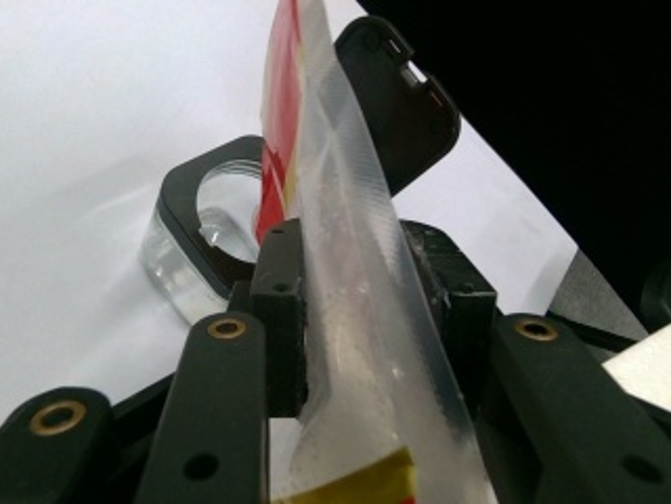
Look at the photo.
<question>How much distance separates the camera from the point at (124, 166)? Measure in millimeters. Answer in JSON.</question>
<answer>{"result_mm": 280}</answer>
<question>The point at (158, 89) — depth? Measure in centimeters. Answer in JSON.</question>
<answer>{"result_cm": 31.2}</answer>
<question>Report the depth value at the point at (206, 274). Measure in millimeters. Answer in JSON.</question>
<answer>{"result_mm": 204}</answer>
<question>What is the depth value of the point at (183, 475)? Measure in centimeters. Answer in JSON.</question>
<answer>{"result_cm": 4.8}</answer>
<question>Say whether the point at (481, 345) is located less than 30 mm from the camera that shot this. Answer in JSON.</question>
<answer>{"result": false}</answer>
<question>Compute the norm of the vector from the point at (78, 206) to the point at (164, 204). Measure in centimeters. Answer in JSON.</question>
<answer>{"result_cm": 9.3}</answer>
